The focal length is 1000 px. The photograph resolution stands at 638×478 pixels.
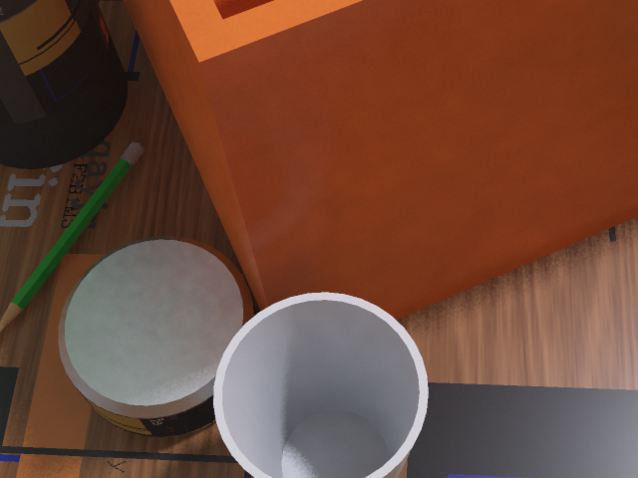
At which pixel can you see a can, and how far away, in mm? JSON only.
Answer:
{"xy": [153, 333], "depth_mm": 425}

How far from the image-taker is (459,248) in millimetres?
420

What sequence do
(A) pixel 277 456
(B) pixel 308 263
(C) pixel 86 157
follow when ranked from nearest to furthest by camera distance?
(B) pixel 308 263, (A) pixel 277 456, (C) pixel 86 157

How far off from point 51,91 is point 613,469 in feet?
0.988

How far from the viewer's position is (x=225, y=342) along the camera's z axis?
420mm

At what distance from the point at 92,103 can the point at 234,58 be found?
24.8 cm

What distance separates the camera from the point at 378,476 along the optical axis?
0.329m

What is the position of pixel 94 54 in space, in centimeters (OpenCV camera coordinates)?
(-10.7, -8.8, 47.7)

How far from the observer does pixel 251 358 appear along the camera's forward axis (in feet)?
1.207

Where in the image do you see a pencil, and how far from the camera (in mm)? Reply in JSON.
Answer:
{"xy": [71, 235], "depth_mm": 483}

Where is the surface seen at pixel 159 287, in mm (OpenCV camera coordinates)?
(-69, 21, 435)

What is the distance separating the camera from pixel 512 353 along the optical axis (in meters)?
0.446

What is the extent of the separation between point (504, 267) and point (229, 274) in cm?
12.6

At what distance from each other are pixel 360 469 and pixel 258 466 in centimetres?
7.2

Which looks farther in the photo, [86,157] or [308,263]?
[86,157]

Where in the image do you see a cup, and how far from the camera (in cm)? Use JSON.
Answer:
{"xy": [321, 390], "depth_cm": 41.9}

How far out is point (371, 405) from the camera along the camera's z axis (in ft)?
1.370

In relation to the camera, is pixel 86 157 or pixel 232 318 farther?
pixel 86 157

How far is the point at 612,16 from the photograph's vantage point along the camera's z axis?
12.55 inches

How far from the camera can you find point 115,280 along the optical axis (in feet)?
1.437
